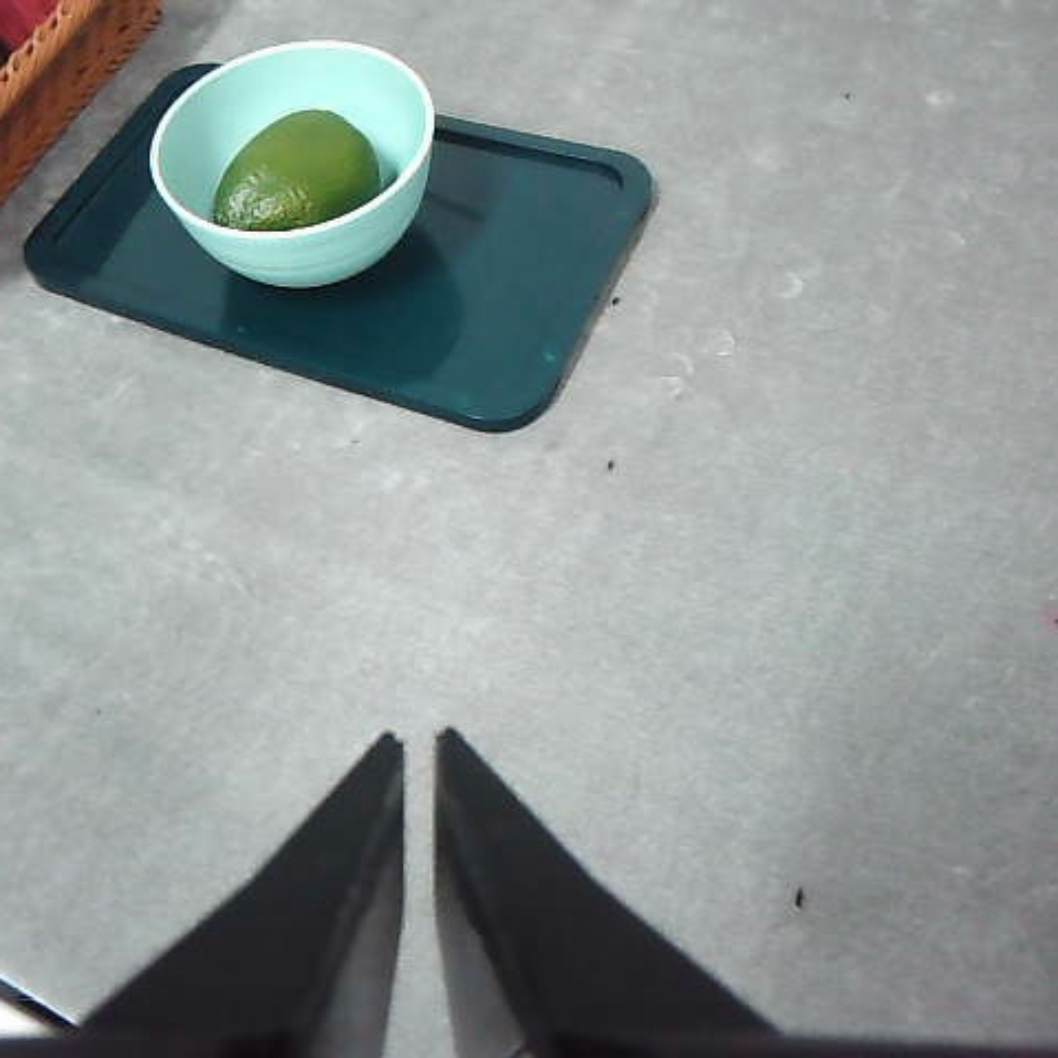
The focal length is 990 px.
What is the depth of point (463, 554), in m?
0.375
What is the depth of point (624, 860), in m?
0.312
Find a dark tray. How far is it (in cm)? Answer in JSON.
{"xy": [463, 329], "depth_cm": 42.7}
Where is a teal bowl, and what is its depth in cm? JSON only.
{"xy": [344, 78], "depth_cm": 44.1}
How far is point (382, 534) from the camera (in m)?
0.383
